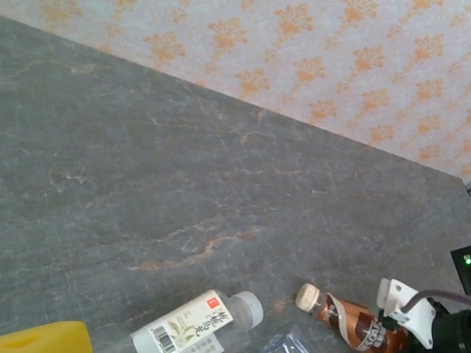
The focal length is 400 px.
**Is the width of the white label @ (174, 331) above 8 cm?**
Nope

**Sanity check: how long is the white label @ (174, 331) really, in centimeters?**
7.6 cm.

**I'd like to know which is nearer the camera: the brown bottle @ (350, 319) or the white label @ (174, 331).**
It looks like the white label is nearer.

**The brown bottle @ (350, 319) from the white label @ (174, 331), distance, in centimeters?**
It's about 22.2 cm.

